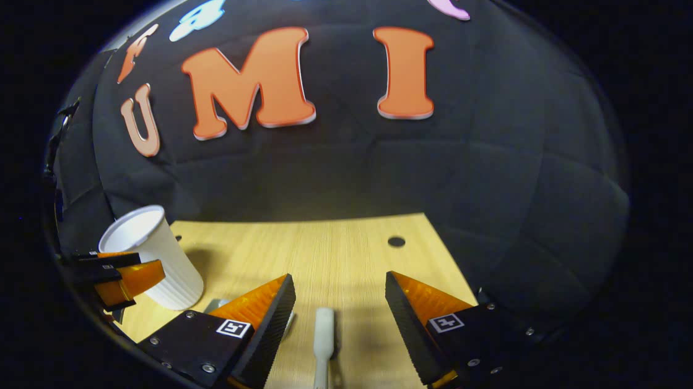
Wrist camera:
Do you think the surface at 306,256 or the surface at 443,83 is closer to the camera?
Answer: surface at 443,83
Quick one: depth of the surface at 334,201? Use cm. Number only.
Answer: 49.8
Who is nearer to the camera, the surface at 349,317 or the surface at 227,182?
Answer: surface at 349,317
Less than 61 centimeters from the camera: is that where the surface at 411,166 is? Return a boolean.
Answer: true
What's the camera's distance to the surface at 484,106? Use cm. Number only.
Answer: 35.7
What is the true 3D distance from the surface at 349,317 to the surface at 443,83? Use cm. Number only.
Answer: 57.9
